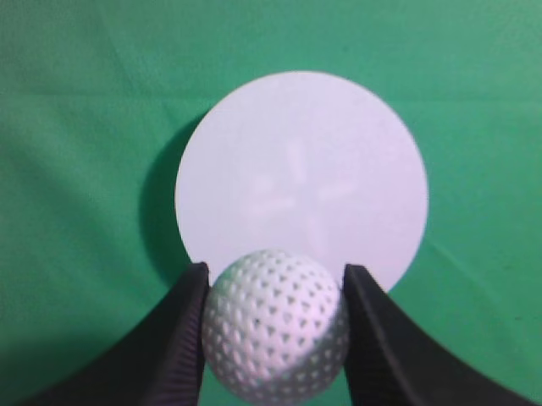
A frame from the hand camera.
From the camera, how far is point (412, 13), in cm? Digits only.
20.9
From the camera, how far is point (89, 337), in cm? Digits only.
20.7
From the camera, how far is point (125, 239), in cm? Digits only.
20.9
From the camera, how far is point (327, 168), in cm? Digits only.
20.1
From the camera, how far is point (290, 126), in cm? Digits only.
20.1
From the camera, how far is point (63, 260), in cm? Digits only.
20.9
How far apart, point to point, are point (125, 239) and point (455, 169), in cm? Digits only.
16.6
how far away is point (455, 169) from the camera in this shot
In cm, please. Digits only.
20.4
